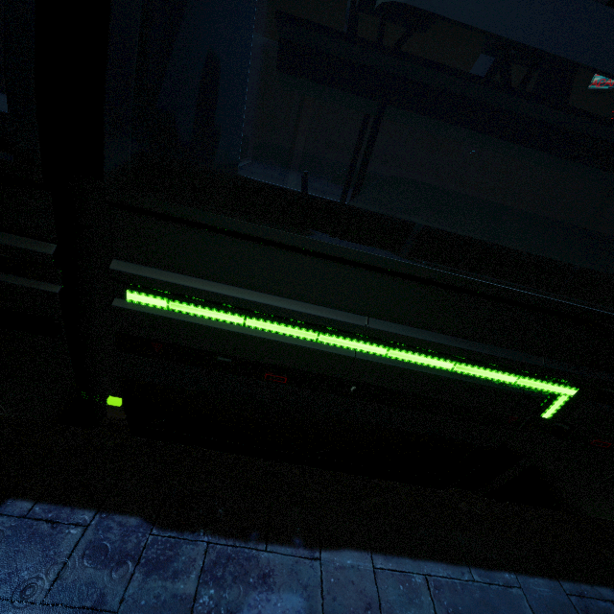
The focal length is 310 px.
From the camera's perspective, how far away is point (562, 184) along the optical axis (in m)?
9.34

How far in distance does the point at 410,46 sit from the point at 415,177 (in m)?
8.36

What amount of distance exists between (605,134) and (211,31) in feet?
9.80

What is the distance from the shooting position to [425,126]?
2781 mm

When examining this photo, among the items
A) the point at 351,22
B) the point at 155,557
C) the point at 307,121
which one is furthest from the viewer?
the point at 307,121

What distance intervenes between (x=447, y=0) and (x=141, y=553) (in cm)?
370

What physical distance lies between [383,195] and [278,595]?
8.85 ft

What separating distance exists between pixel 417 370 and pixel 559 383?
1096 millimetres

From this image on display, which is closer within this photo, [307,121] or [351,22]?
[351,22]

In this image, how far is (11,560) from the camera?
1.88 metres

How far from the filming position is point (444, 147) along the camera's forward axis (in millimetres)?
23516

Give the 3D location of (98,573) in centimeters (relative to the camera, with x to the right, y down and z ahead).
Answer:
(-131, 167, 193)

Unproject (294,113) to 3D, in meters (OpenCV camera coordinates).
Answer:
(-0.31, -4.65, 7.39)

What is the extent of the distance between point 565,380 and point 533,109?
1931 mm

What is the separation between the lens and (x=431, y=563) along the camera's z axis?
2461 millimetres

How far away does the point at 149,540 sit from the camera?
2.14m

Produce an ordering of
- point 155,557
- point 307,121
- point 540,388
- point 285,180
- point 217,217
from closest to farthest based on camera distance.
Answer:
point 217,217
point 155,557
point 540,388
point 285,180
point 307,121

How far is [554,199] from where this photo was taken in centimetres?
953

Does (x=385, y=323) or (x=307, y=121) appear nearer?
(x=385, y=323)

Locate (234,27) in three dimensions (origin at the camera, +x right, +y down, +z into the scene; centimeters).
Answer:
(-64, -248, 272)

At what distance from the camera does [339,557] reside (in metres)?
2.34

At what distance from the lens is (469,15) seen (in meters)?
1.55

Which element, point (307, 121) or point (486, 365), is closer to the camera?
point (486, 365)
